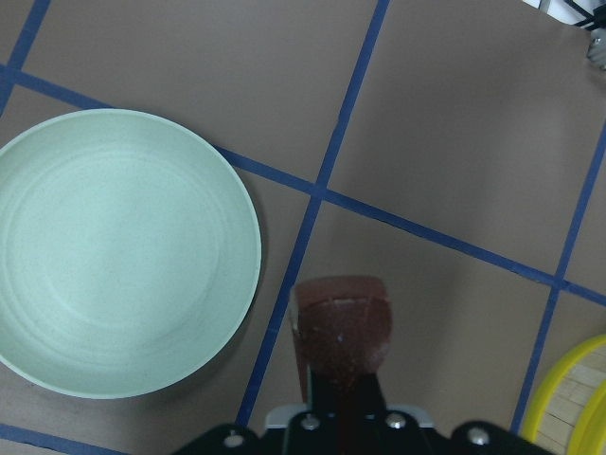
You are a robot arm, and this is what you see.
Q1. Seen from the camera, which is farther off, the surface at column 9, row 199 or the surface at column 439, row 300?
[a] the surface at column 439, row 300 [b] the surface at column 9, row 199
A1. a

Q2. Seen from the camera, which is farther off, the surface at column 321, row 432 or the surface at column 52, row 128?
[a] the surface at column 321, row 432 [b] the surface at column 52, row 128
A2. b

